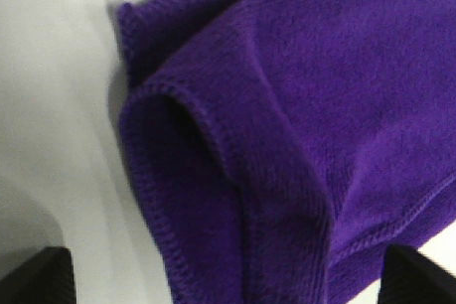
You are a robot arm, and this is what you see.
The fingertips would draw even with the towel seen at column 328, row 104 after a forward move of 5 cm.
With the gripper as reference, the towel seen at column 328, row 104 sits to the right.
